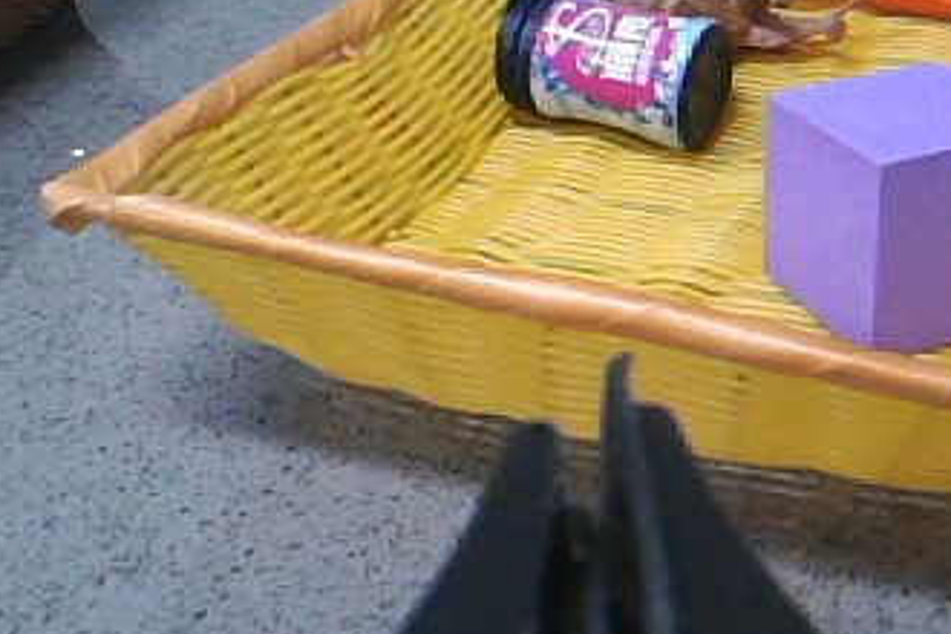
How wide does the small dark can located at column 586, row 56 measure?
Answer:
roughly 4.3 centimeters
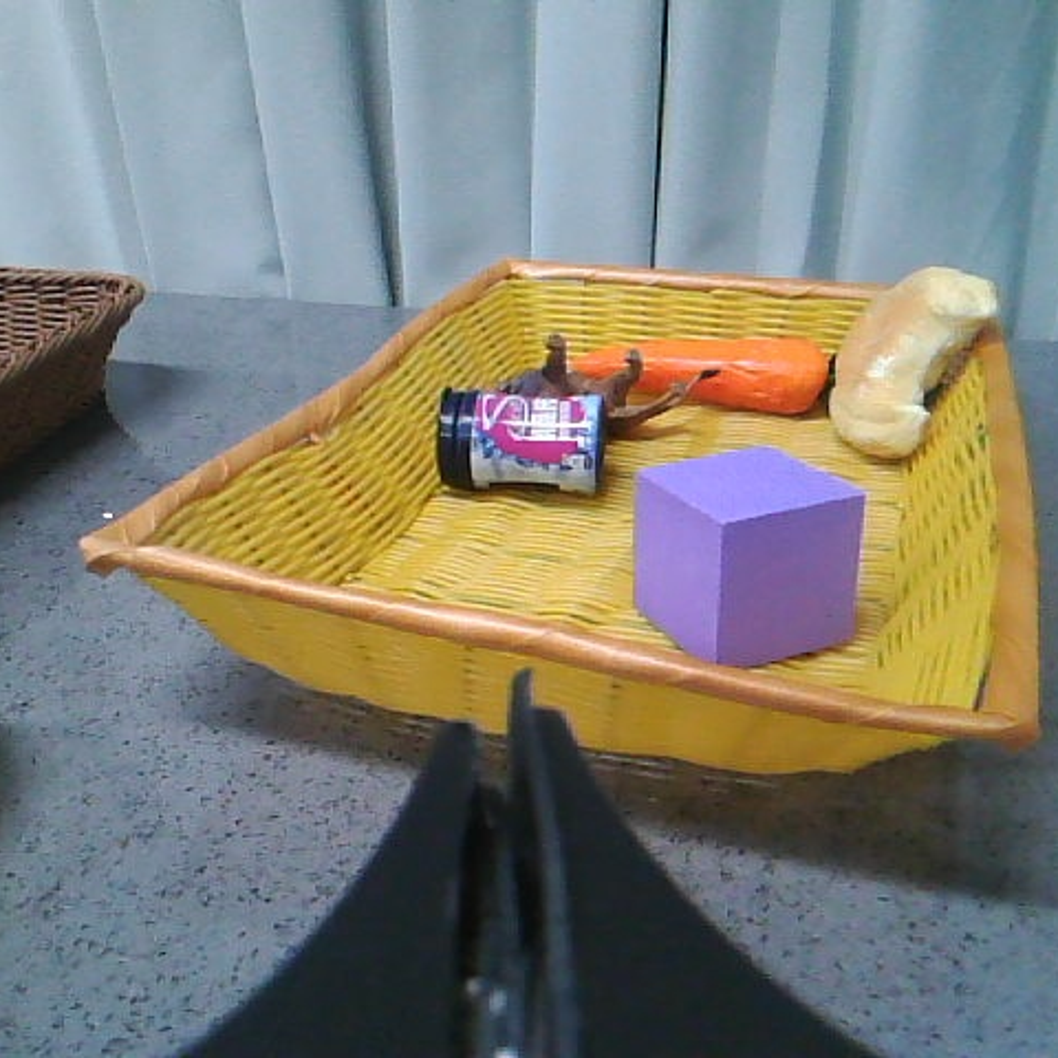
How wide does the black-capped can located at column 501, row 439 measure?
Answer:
roughly 4.1 centimeters
